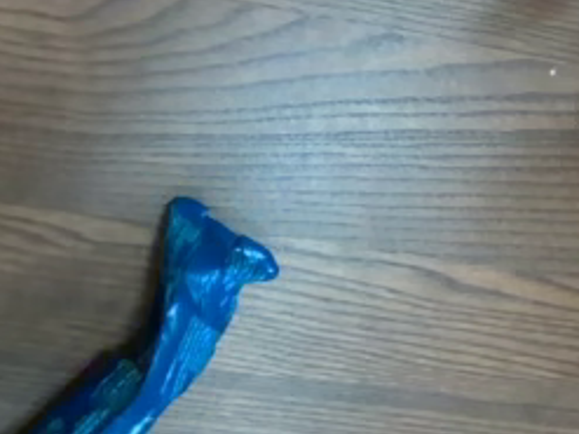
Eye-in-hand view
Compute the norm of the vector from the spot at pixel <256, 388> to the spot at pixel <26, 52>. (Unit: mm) 209
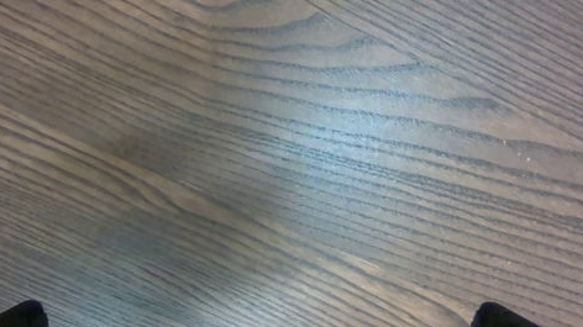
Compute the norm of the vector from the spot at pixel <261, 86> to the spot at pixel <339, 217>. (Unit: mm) 89
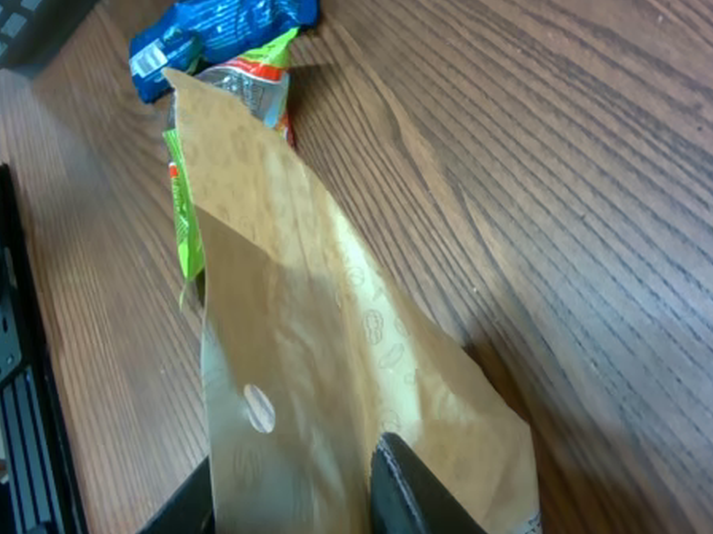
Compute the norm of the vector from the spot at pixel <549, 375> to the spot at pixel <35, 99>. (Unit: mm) 569
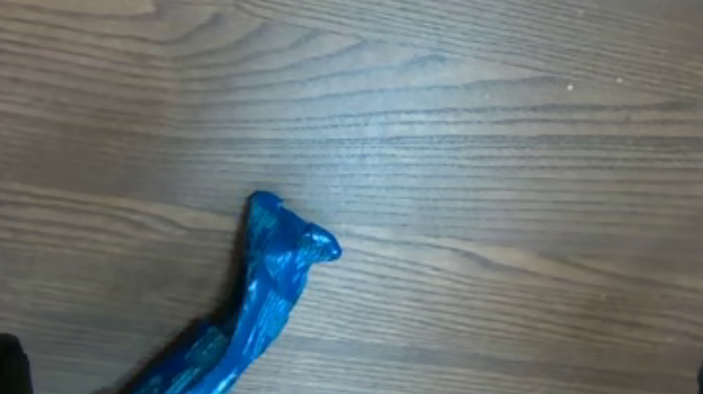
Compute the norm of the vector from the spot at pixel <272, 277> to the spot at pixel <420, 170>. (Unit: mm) 121
